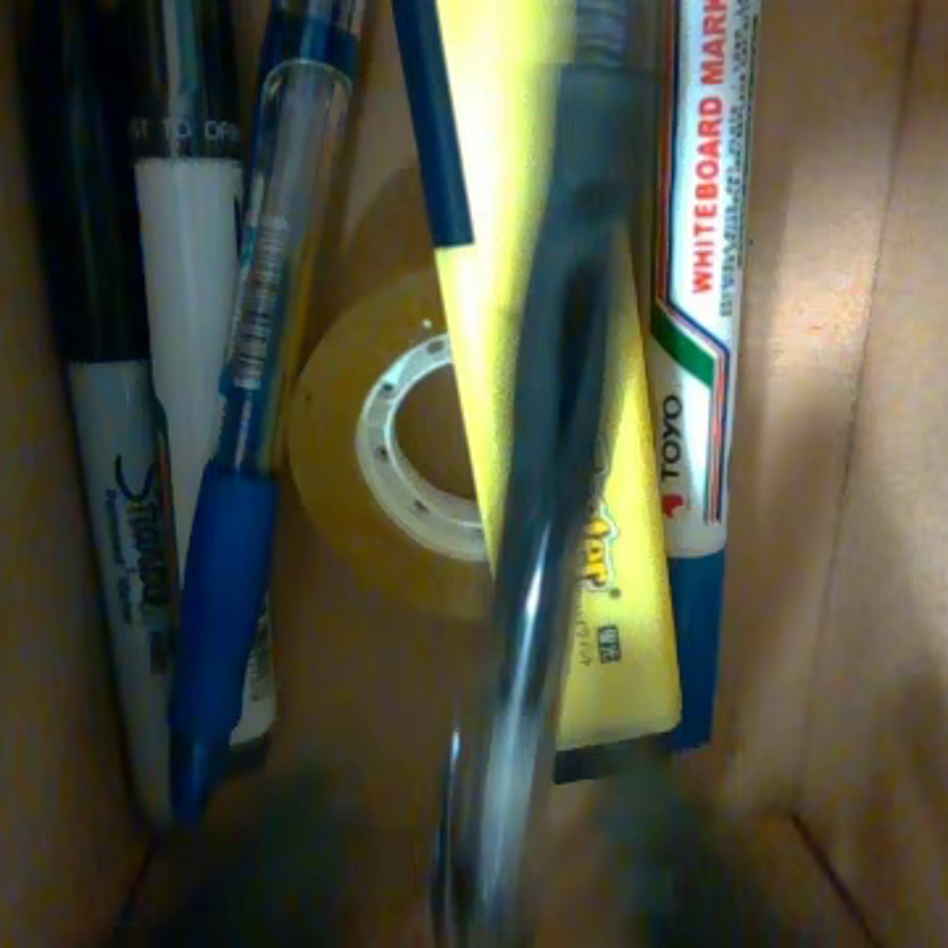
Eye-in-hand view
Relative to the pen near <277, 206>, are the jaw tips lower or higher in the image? lower
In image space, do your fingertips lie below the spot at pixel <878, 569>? yes
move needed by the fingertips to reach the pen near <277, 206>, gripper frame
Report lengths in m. 0.029 m to the left, 0.055 m up, 0.052 m forward
